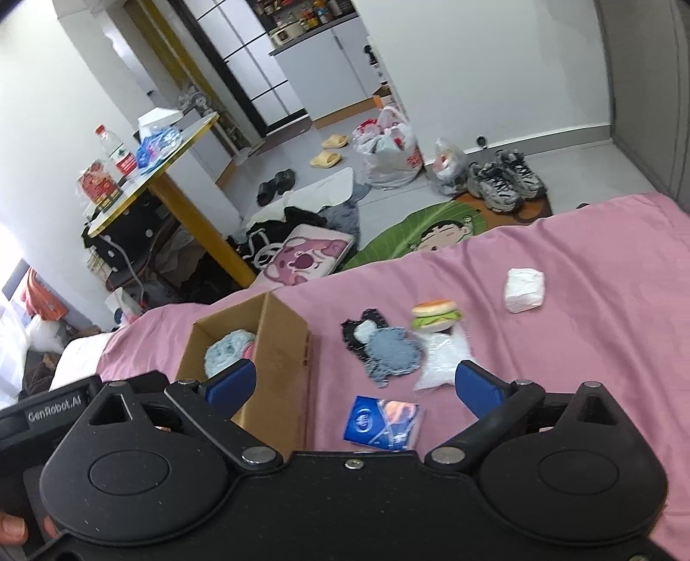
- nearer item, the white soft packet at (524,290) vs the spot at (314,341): The white soft packet at (524,290).
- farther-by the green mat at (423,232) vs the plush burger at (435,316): 80.3 cm.
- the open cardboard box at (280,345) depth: 34.2 cm.
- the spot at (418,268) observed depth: 40.9 cm.
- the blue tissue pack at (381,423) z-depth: 28.9 cm.
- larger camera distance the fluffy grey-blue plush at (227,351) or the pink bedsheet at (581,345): The fluffy grey-blue plush.
